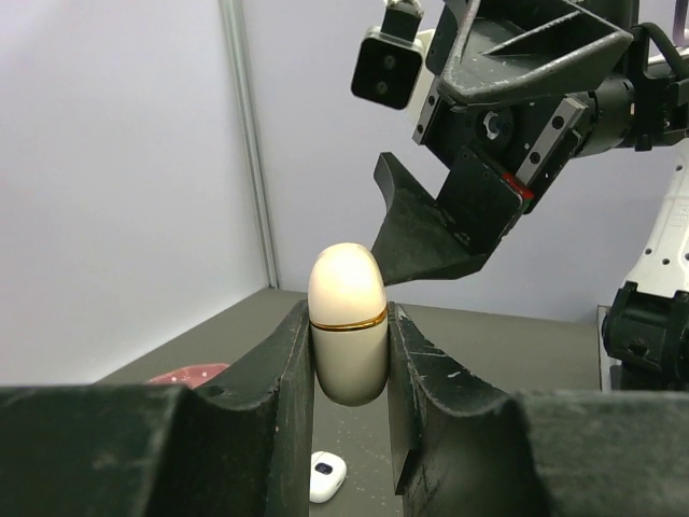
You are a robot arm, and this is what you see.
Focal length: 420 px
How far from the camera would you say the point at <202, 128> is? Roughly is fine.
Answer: 87 cm
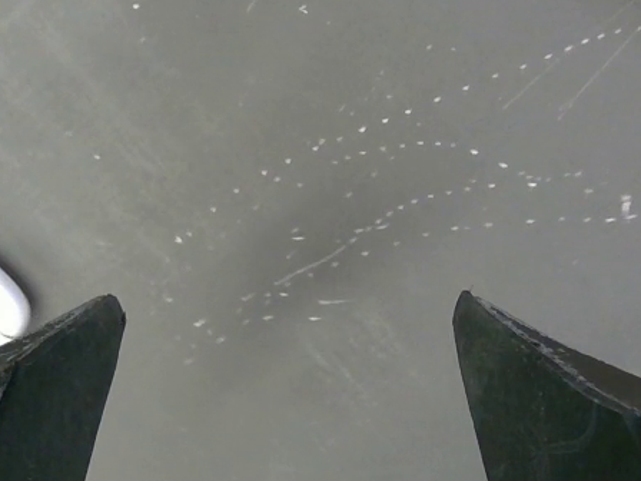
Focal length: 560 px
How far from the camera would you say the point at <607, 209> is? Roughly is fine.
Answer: 28 cm
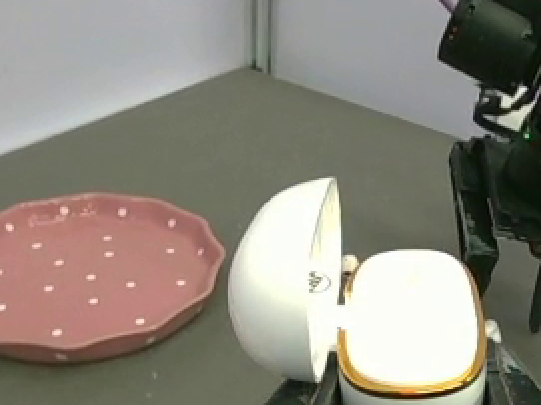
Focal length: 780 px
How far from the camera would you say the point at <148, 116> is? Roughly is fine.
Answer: 87 cm
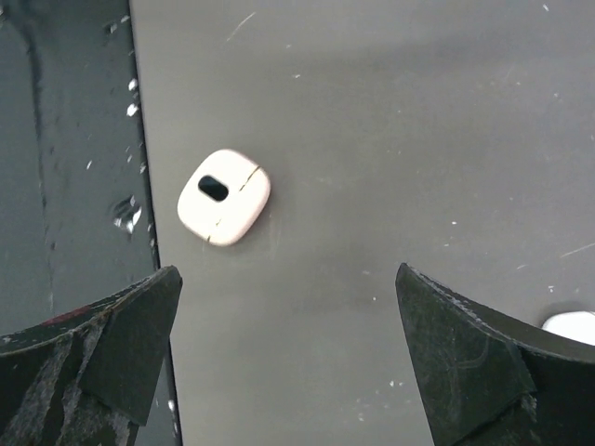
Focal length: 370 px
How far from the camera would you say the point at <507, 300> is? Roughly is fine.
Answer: 24 cm
